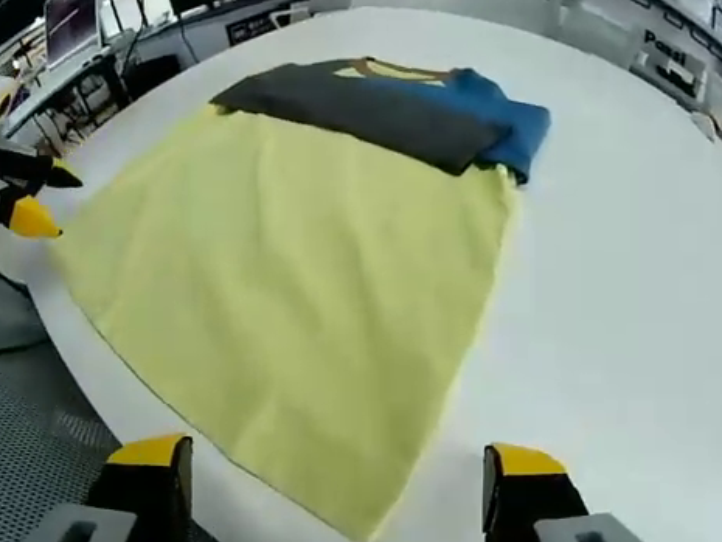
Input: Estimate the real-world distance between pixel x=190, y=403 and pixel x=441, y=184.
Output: 0.202 metres
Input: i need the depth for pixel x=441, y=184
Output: 0.216 metres
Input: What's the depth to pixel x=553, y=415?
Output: 0.124 metres
